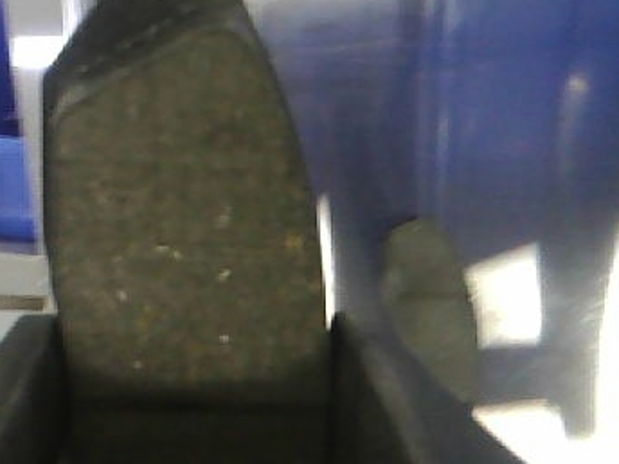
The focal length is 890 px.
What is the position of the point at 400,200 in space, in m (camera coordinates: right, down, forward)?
(0.046, -0.016, 0.465)

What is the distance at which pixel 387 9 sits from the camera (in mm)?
577

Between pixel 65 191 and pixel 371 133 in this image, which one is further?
pixel 371 133

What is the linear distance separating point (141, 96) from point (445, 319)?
320mm

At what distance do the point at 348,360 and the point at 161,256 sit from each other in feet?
0.083

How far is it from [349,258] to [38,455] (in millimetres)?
342

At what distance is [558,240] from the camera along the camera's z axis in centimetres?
46.0

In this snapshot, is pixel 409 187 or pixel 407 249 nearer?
pixel 407 249

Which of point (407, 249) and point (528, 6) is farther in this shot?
point (528, 6)

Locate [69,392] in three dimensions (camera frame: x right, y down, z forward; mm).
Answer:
(-30, 20, 110)

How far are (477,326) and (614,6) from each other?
30.2 cm

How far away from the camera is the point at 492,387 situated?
0.399m

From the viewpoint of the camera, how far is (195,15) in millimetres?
102

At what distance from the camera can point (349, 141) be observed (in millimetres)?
491

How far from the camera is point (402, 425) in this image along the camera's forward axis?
9.1cm

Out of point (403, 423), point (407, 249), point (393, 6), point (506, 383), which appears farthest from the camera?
point (393, 6)

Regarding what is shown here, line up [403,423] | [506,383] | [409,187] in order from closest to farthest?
1. [403,423]
2. [506,383]
3. [409,187]

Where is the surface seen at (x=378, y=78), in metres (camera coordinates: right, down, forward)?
(0.041, -0.091, 0.530)

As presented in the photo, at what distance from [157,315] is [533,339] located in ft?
1.090

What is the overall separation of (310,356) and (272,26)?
0.461 metres

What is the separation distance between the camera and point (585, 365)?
16.17 inches

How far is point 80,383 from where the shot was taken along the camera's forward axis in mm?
109

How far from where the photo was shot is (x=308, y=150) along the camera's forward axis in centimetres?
48.2
